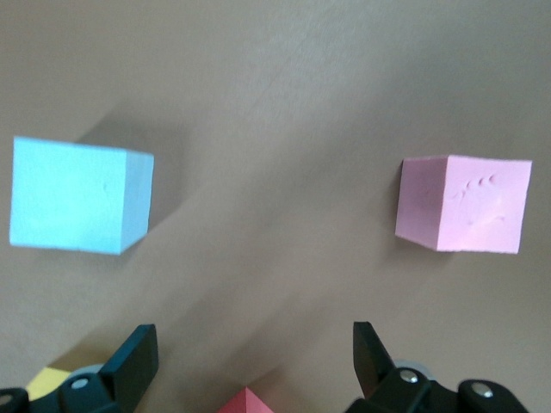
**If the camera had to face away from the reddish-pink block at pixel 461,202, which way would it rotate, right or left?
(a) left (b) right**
a

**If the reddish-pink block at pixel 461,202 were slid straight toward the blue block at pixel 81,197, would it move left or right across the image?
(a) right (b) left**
b

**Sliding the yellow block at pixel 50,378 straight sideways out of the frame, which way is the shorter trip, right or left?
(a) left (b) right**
a

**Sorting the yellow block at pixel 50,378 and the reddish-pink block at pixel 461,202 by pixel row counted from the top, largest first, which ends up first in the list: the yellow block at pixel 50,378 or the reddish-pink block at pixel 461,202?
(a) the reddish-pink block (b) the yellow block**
b

